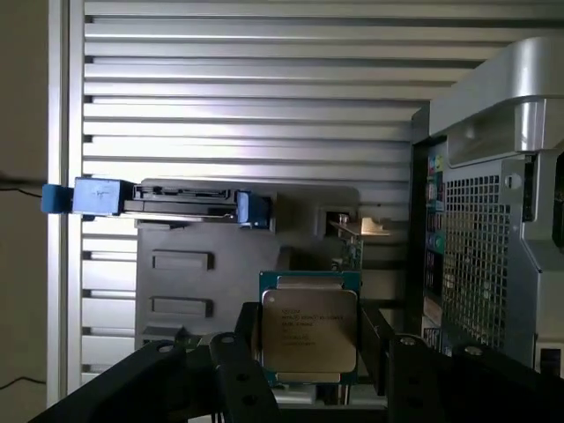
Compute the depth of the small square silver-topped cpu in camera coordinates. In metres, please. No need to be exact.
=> approx. 0.14 m
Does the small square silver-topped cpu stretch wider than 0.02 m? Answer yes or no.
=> yes
